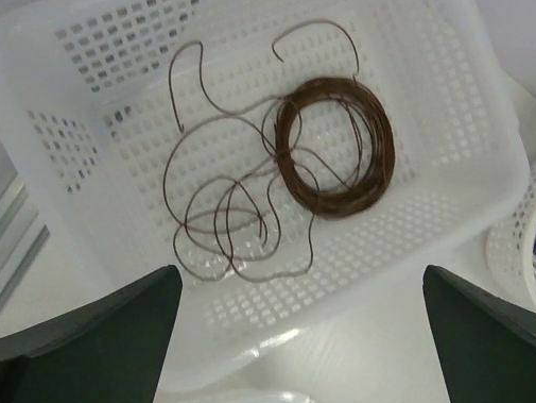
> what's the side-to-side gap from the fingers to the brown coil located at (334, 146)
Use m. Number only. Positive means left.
-0.030
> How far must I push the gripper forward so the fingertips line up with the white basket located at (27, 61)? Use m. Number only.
0.166
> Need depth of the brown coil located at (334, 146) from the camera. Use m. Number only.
0.408
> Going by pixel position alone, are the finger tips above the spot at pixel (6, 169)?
no
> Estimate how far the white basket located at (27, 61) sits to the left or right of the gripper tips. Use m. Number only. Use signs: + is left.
0.176
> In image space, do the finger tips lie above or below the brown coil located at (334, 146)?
below
